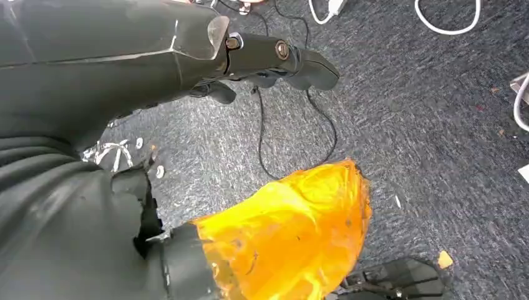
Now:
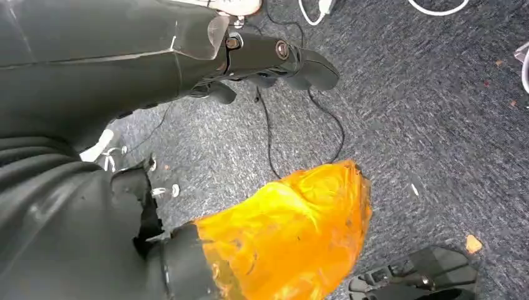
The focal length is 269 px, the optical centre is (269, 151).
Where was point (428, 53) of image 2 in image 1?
[429, 70]
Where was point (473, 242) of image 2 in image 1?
[444, 258]
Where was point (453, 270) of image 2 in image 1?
[423, 282]
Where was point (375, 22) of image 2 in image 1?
[382, 30]
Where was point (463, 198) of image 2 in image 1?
[442, 215]
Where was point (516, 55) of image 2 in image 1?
[511, 85]
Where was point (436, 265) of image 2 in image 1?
[408, 275]
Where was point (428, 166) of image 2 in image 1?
[414, 180]
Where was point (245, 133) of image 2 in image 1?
[238, 123]
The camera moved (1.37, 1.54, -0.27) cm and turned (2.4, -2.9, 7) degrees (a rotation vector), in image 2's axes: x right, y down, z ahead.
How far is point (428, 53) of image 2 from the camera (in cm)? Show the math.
In image 1: (429, 70)
Lens distortion: small
With the camera's turn undone = (429, 70) rotated by (-2.4, 2.9, -7) degrees = (435, 60)
Disparity in x = 435 - 428 = 7 px, too small to triangulate
Depth: about 60.0 cm
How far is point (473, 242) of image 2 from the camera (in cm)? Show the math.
In image 1: (444, 258)
Lens distortion: small
With the camera's turn undone = (444, 258) rotated by (-2.4, 2.9, -7) degrees = (480, 251)
Disparity in y = 251 - 242 = 9 px, too small to triangulate
Depth: about 50.1 cm
